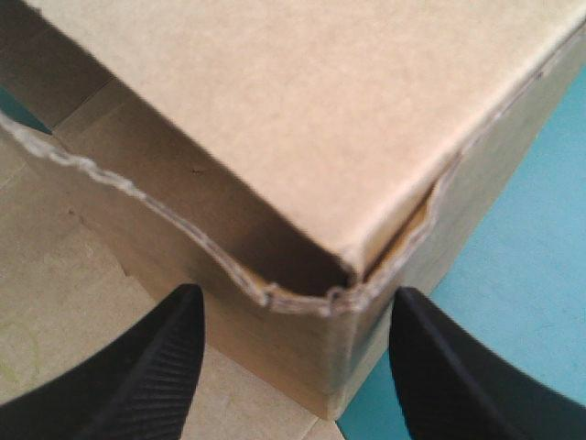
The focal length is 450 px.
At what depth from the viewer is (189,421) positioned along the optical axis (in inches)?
9.78

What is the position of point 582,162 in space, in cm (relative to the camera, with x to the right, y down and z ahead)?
(16.5, -2.1, 26.0)

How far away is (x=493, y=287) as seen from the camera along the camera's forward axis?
9.43 inches

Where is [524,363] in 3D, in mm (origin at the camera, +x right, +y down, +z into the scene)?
(117, 83, 230)

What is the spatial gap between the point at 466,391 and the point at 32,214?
31.6 cm

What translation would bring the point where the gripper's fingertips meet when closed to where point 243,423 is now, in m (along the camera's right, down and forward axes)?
(-0.027, 0.088, 0.120)

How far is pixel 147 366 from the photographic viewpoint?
0.080 meters

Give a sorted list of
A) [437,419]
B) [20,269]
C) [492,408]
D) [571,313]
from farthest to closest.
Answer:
[20,269]
[571,313]
[437,419]
[492,408]

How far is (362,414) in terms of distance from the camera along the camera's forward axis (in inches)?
9.27

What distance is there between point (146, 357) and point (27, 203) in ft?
0.932

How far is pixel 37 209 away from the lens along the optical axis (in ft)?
1.029

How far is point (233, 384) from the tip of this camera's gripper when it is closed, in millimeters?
150

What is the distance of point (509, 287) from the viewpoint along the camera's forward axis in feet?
0.783

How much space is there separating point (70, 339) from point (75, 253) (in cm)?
5.4

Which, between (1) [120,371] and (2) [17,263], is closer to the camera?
(1) [120,371]

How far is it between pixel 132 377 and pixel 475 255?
0.706 ft

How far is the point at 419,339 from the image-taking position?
0.098 m

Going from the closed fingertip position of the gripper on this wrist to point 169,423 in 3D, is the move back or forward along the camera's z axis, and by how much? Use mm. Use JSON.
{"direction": "back", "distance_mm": 27}

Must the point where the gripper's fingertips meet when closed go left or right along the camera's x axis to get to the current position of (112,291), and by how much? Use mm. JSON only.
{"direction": "left", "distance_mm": 113}

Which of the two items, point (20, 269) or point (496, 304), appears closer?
point (496, 304)

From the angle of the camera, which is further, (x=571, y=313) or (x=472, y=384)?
(x=571, y=313)

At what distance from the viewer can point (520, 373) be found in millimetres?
80

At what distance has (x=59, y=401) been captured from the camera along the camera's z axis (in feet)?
0.221

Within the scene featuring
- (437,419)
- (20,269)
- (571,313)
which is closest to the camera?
(437,419)

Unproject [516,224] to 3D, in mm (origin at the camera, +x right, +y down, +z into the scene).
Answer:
(124, 14, 252)

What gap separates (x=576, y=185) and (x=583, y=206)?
1.3 centimetres

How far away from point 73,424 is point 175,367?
37 mm
